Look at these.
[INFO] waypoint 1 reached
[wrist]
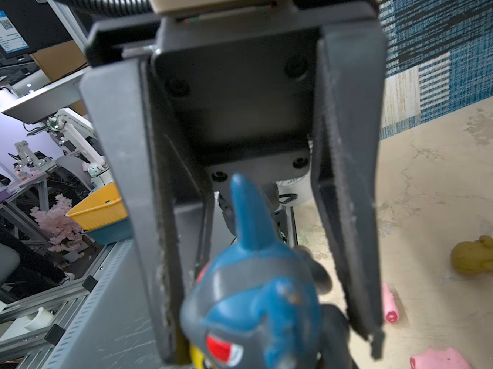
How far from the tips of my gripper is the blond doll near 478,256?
approximately 0.282m
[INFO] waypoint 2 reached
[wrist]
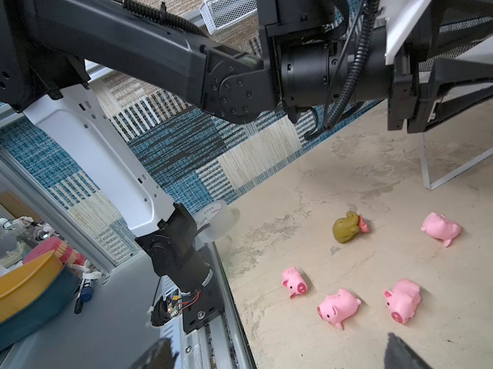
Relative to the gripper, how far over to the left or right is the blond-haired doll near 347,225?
right by 0.108m
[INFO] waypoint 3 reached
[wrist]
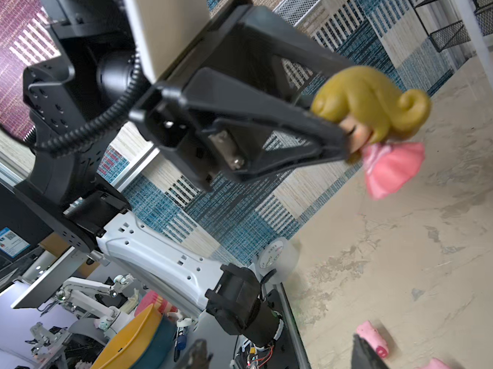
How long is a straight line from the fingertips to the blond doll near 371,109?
approximately 0.098m
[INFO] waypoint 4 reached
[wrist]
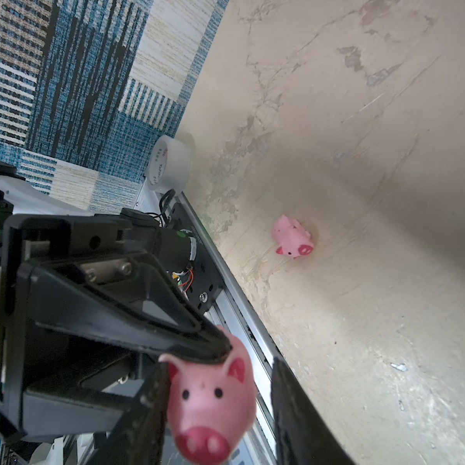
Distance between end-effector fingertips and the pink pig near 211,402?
approximately 0.009m
